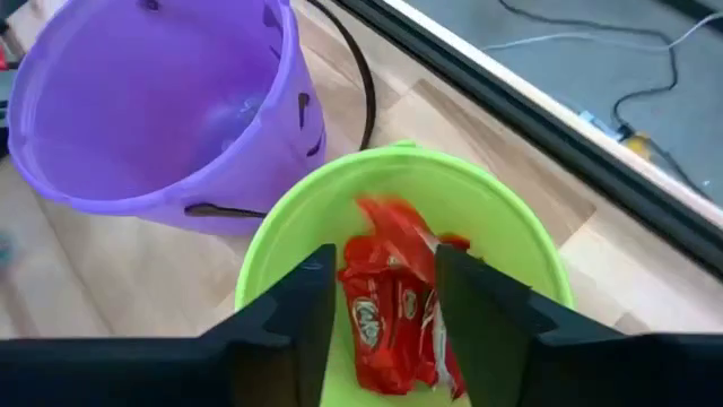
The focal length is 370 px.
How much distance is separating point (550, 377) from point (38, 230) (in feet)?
1.487

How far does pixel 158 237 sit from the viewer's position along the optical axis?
1.067 feet

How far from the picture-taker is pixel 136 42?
266mm

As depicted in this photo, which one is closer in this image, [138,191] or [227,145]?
[138,191]

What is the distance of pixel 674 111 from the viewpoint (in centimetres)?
107.6

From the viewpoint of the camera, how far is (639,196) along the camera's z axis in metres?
0.249

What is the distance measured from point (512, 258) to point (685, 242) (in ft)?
0.474

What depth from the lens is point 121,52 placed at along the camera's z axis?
26.3 cm

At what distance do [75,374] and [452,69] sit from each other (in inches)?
12.39

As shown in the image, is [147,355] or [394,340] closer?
[147,355]

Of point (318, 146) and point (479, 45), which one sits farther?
point (479, 45)

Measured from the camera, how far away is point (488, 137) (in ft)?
0.959

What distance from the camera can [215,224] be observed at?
23.4 centimetres

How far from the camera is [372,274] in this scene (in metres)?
0.226

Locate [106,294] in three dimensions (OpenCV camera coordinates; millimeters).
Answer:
(-221, 80, 319)

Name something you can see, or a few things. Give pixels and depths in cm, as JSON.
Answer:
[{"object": "red-wrapped candy", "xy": [389, 311], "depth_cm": 23.1}, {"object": "green bucket", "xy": [496, 226], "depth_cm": 18.6}]

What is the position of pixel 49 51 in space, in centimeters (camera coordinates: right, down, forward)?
(-19.8, -9.6, 23.3)

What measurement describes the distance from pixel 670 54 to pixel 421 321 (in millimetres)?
1397
